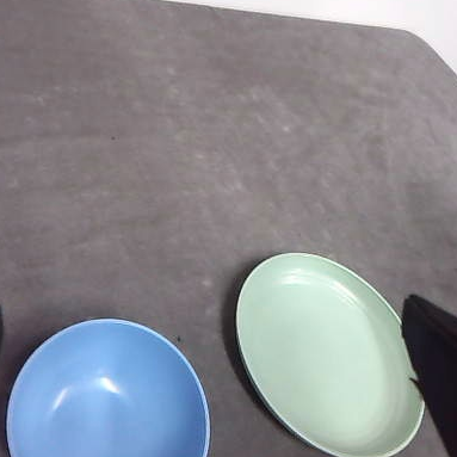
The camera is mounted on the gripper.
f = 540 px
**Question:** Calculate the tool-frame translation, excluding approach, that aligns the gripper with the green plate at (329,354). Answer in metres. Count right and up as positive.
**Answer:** +0.119, -0.266

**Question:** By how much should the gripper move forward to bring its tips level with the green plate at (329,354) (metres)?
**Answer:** 0.326

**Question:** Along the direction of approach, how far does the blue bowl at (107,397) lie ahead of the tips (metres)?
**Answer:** 0.225

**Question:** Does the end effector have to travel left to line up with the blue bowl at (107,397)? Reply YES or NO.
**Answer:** YES.

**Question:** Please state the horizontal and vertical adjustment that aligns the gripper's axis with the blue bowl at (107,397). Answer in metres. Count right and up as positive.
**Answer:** -0.074, -0.227

